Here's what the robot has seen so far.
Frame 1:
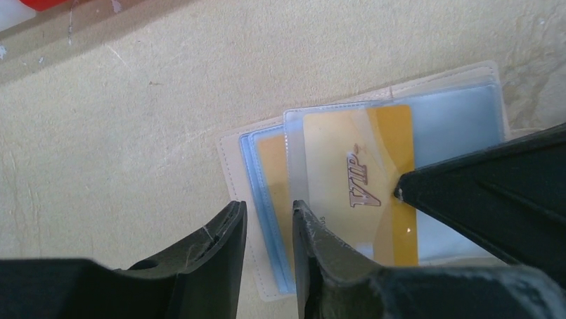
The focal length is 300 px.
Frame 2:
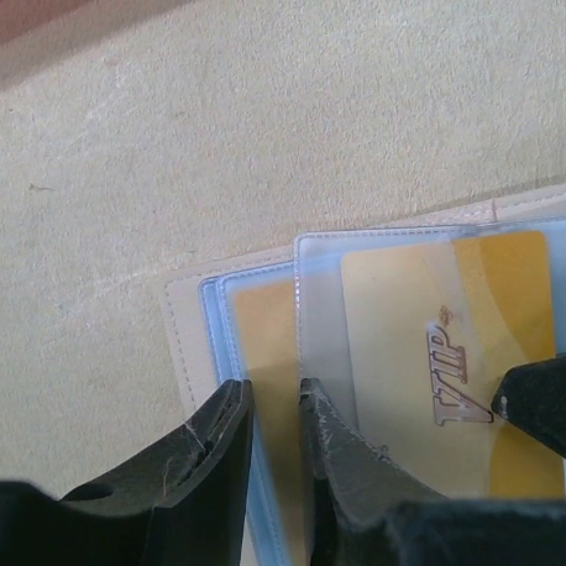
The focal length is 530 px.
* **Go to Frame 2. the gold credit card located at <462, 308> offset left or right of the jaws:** right by 2 inches
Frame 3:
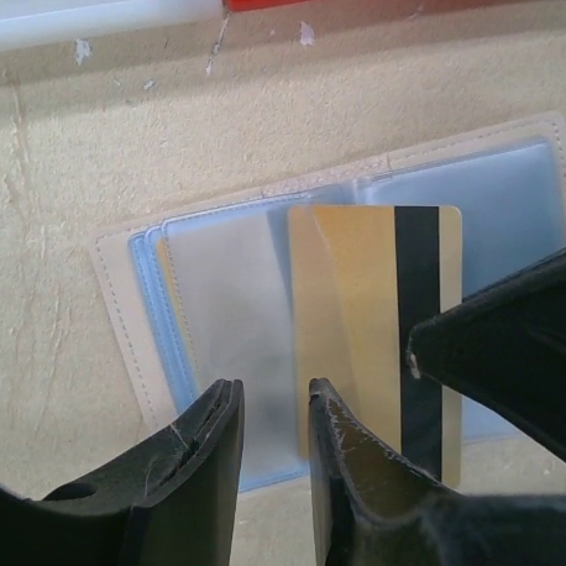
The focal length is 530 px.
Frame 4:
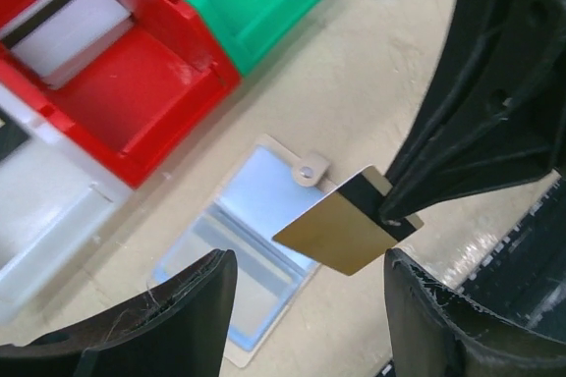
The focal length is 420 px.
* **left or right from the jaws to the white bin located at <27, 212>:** left
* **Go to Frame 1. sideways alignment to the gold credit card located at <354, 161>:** right by 2 inches
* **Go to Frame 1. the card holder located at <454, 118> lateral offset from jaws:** right by 4 inches
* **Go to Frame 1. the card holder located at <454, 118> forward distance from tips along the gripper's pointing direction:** 2 inches
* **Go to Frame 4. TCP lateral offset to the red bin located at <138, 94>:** left by 6 inches
